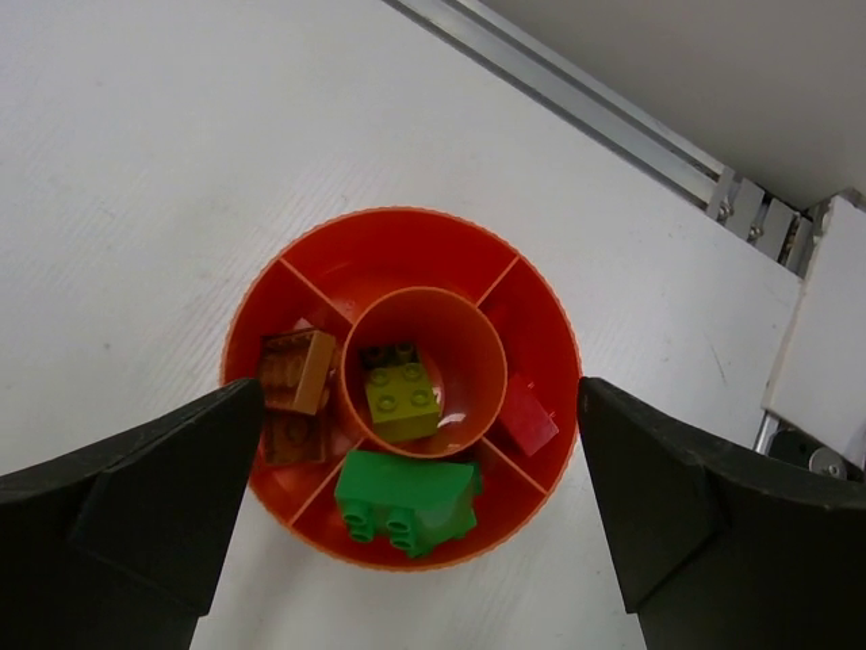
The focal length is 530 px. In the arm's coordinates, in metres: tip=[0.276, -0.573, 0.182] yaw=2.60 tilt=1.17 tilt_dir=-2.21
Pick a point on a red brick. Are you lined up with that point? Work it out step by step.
Red brick: at (527, 419)
Spot straight below the gripper: (379, 424)
Gap right in the picture ~ 0.060 m
Gap up in the picture ~ 0.000 m
Picture right, in the arm's axes = (cos(yaw), sin(yaw)) = (cos(2.60), sin(2.60)) = (-0.857, 0.516)
Picture up, in the arm's axes = (-sin(yaw), cos(yaw)) = (-0.516, -0.857)
Move = gap right * picture right + gap up * picture up = 0.060 * (-0.857, 0.516) + 0.000 * (-0.516, -0.857) = (-0.051, 0.031) m
New position = tip + move = (0.276, -0.573) + (-0.051, 0.031) = (0.225, -0.542) m
Length of the move = sqrt((-0.051)**2 + 0.031**2) = 0.060 m
Lined up (within 0.02 m)? 0.060 >= 0.02, so no
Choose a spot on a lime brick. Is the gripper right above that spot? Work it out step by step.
Lime brick: at (402, 396)
Spot straight below the gripper: (379, 424)
Gap right in the picture ~ 0.011 m
Gap up in the picture ~ 0.013 m
Picture right, in the arm's axes = (cos(yaw), sin(yaw)) = (cos(2.60), sin(2.60)) = (-0.857, 0.516)
Picture up, in the arm's axes = (-sin(yaw), cos(yaw)) = (-0.516, -0.857)
Move = gap right * picture right + gap up * picture up = 0.011 * (-0.857, 0.516) + 0.013 * (-0.516, -0.857) = (-0.016, -0.005) m
New position = tip + move = (0.276, -0.573) + (-0.016, -0.005) = (0.260, -0.578) m
Length of the move = sqrt((-0.016)**2 + (-0.005)**2) = 0.017 m
Lined up (within 0.02 m)? 0.017 < 0.02, so yes
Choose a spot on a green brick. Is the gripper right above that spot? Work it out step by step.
Green brick: at (407, 503)
Spot straight below the gripper: (379, 424)
Gap right in the picture ~ 0.004 m
Gap up in the picture ~ -0.032 m
Picture right, in the arm's axes = (cos(yaw), sin(yaw)) = (cos(2.60), sin(2.60)) = (-0.857, 0.516)
Picture up, in the arm's axes = (-sin(yaw), cos(yaw)) = (-0.516, -0.857)
Move = gap right * picture right + gap up * picture up = 0.004 * (-0.857, 0.516) + (-0.032) * (-0.516, -0.857) = (0.013, 0.029) m
New position = tip + move = (0.276, -0.573) + (0.013, 0.029) = (0.289, -0.544) m
Length of the move = sqrt(0.013**2 + 0.029**2) = 0.032 m
Lined up (within 0.02 m)? 0.032 >= 0.02, so no
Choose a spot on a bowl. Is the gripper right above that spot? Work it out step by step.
Bowl: at (407, 221)
Spot straight below the gripper: (379, 424)
Gap right in the picture ~ 0.007 m
Gap up in the picture ~ 0.085 m
Picture right, in the arm's axes = (cos(yaw), sin(yaw)) = (cos(2.60), sin(2.60)) = (-0.857, 0.516)
Picture up, in the arm's axes = (-sin(yaw), cos(yaw)) = (-0.516, -0.857)
Move = gap right * picture right + gap up * picture up = 0.007 * (-0.857, 0.516) + 0.085 * (-0.516, -0.857) = (-0.050, -0.069) m
New position = tip + move = (0.276, -0.573) + (-0.050, -0.069) = (0.226, -0.642) m
Length of the move = sqrt((-0.050)**2 + (-0.069)**2) = 0.085 m
Lined up (within 0.02 m)? 0.085 >= 0.02, so no
